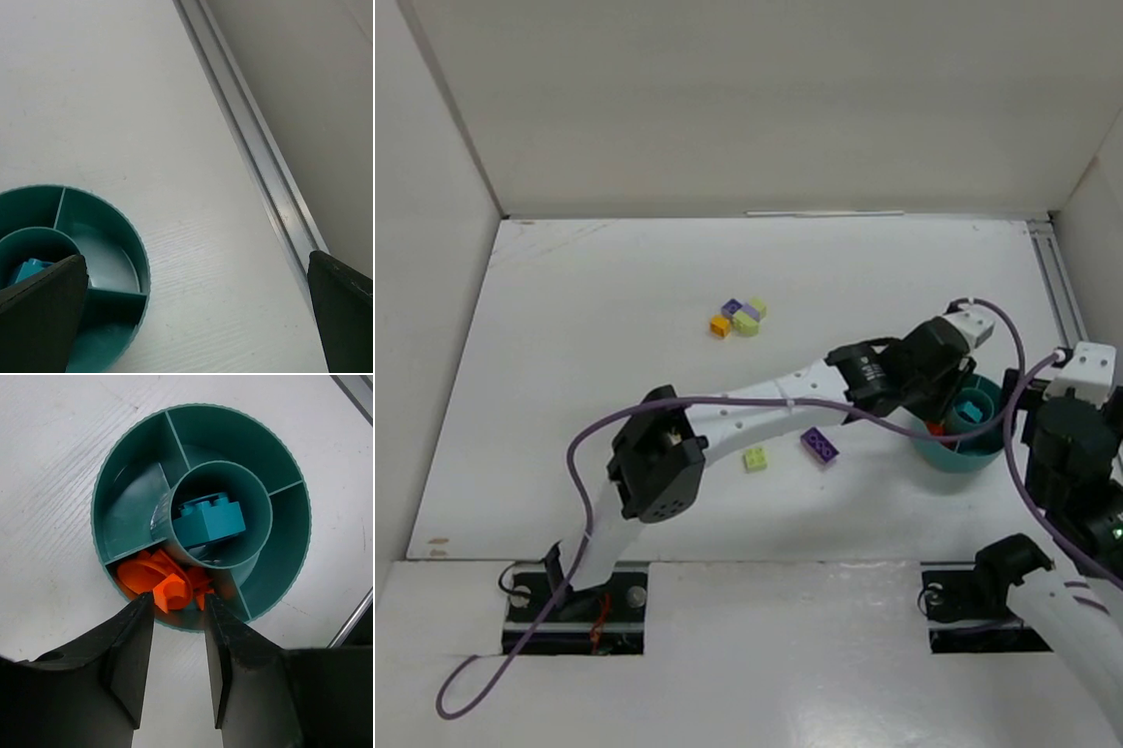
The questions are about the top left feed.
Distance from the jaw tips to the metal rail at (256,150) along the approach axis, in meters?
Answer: Roughly 0.285 m.
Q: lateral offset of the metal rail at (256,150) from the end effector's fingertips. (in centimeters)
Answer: 6.5 cm right.
